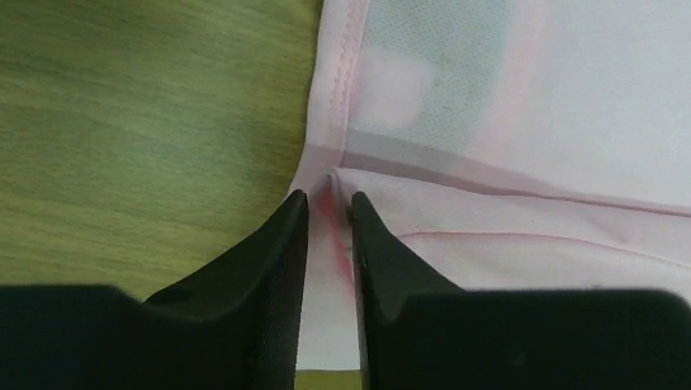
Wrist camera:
[request] How far is the light pink fabric t-shirt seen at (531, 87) from my fingertips, in cm? Number only.
[reply] 8.1
